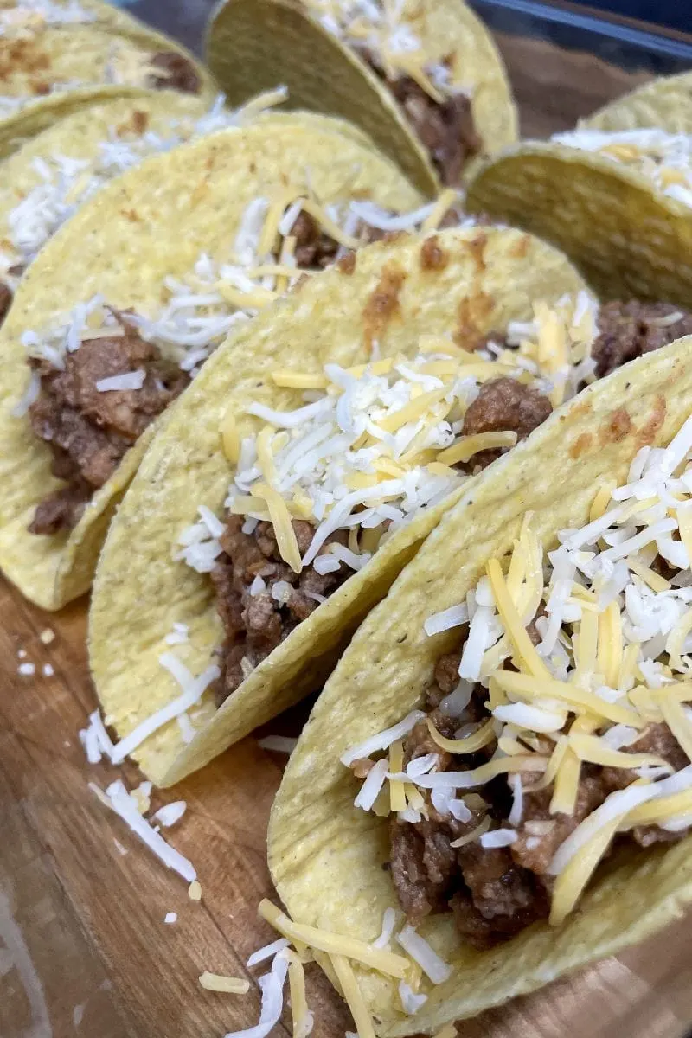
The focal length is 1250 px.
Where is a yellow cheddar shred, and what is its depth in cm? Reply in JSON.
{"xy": [334, 943], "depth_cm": 20.8}
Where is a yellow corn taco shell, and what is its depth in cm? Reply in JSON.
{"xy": [206, 477], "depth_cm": 23.2}
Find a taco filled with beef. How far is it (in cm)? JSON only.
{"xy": [317, 476], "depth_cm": 22.0}
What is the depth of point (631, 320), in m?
0.243
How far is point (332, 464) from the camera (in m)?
0.219
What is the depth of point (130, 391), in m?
0.244
